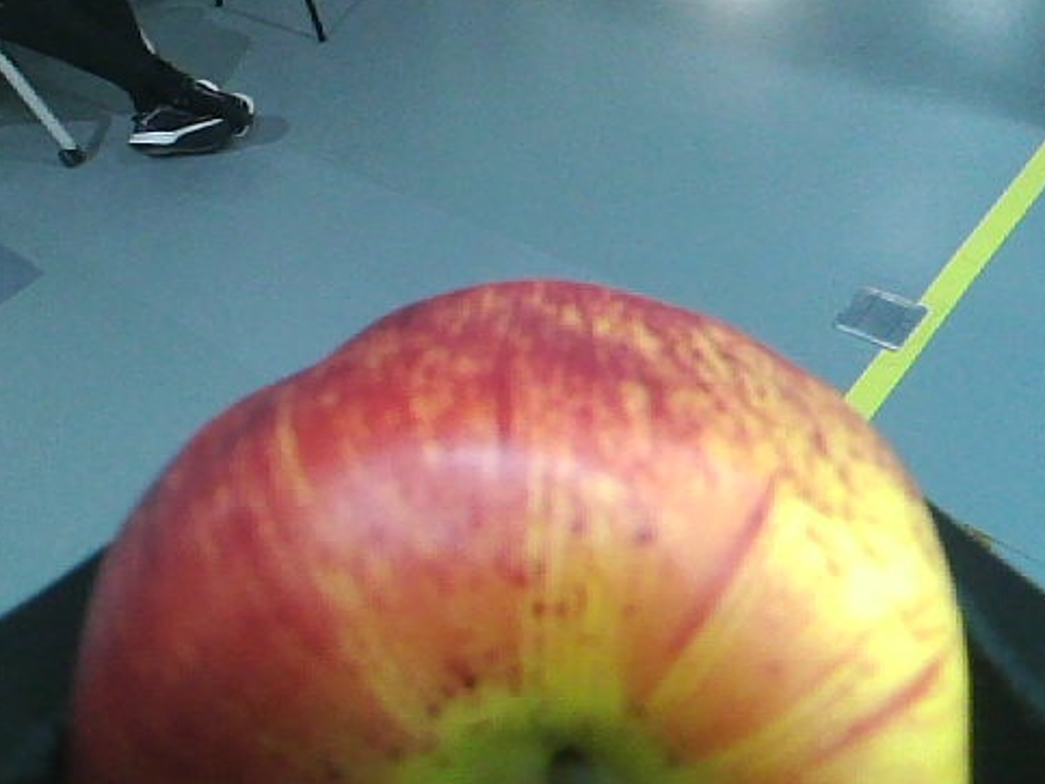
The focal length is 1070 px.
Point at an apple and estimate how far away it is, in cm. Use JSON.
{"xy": [550, 553], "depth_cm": 7.4}
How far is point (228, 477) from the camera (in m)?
0.080
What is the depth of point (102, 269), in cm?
230.3
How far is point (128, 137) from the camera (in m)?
2.735
